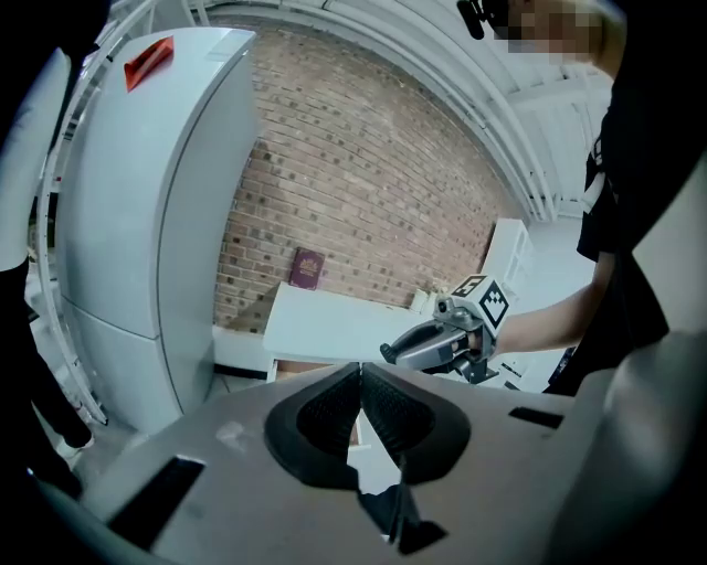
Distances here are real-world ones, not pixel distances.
Euclidean distance pixel 254,161 to pixel 306,283: 74 cm
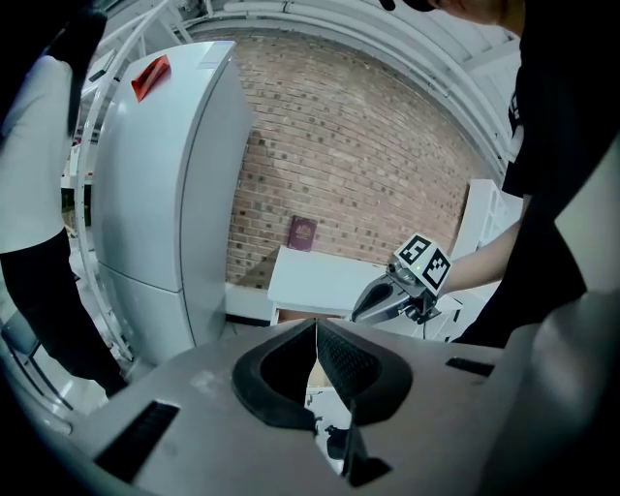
Euclidean distance pixel 413,135 to pixel 395,212: 71 cm
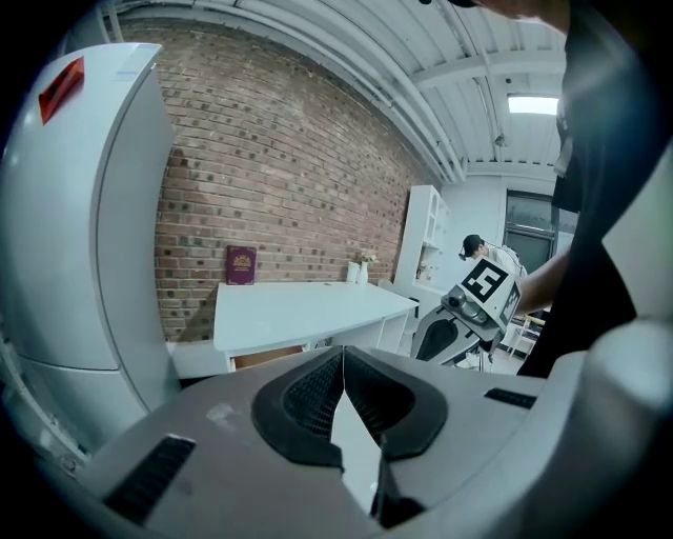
Euclidean distance pixel 256,298 to pixel 430,293: 158 cm
